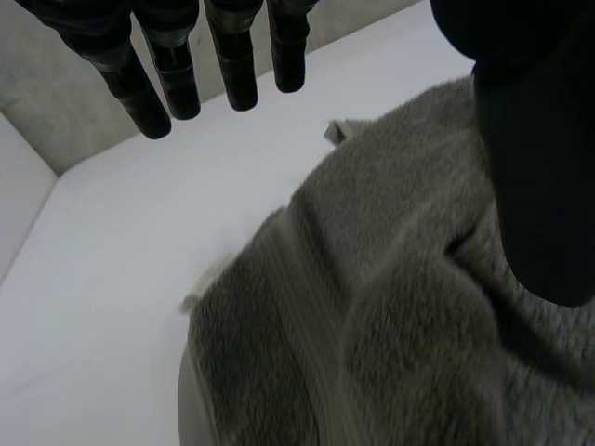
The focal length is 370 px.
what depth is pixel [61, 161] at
About 27.0 inches.
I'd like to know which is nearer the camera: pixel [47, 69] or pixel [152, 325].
pixel [152, 325]
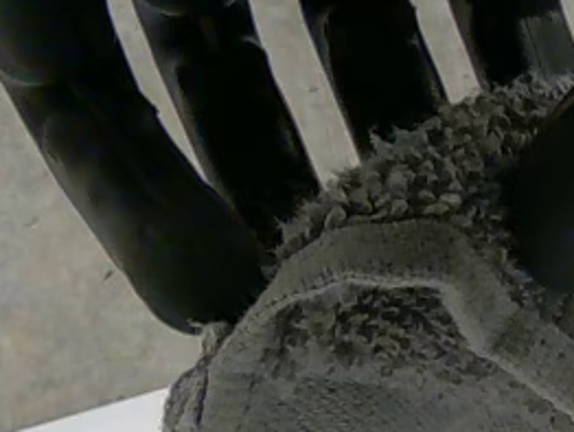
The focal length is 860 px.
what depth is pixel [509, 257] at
About 3.9 inches.
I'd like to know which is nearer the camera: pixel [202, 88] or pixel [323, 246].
pixel [323, 246]
